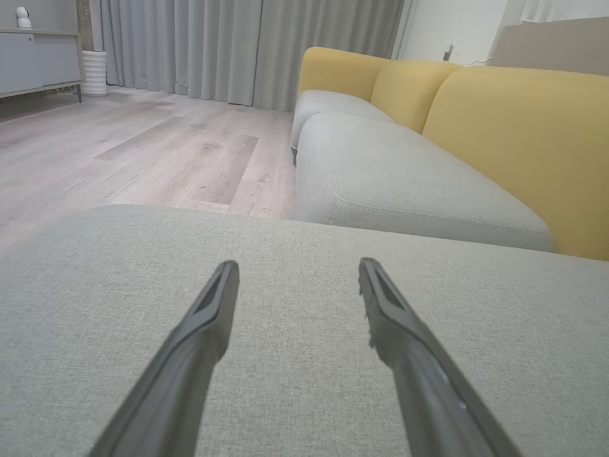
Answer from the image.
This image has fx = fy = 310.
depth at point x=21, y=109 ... 2092 millimetres
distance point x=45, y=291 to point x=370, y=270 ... 302 millimetres
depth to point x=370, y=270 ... 97 millimetres
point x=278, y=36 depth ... 3339 millimetres
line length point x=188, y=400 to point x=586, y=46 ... 1643 millimetres
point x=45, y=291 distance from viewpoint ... 260 millimetres
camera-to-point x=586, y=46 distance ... 1114 millimetres
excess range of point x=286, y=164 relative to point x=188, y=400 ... 1862 millimetres
